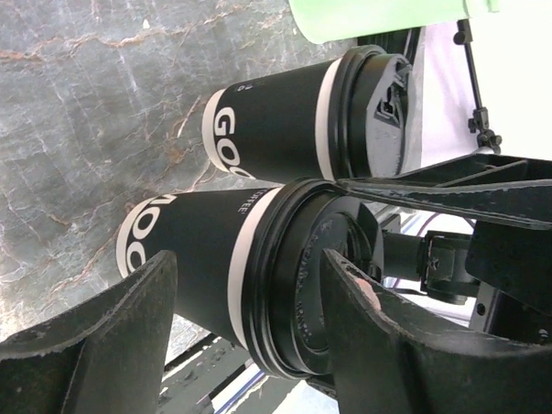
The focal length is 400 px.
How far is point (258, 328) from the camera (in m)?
0.149
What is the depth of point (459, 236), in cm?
48.8
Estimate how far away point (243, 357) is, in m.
0.336
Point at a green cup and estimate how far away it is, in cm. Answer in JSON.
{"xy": [338, 14], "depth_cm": 33.2}
